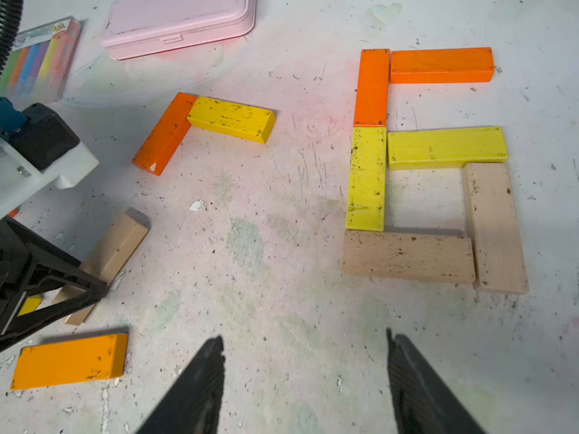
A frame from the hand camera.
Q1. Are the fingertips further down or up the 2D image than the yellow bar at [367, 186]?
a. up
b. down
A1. b.

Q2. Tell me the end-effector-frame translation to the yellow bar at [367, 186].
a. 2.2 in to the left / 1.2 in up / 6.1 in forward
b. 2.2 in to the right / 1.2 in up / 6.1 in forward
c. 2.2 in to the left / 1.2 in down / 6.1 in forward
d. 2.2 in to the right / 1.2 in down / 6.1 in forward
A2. d.

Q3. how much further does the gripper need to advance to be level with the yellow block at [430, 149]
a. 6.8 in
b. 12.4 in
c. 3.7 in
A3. a.

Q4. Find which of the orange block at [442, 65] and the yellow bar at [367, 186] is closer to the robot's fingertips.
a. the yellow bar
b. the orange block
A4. a.

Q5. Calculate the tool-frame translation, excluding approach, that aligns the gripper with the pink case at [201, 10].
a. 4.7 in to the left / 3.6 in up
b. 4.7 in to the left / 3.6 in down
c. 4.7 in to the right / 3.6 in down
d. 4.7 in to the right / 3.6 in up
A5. a.

